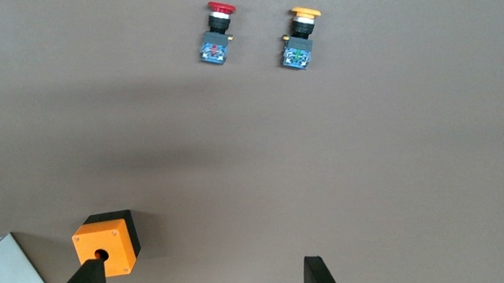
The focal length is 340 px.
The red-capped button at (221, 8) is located 35.8 cm from the end effector's fingertips.
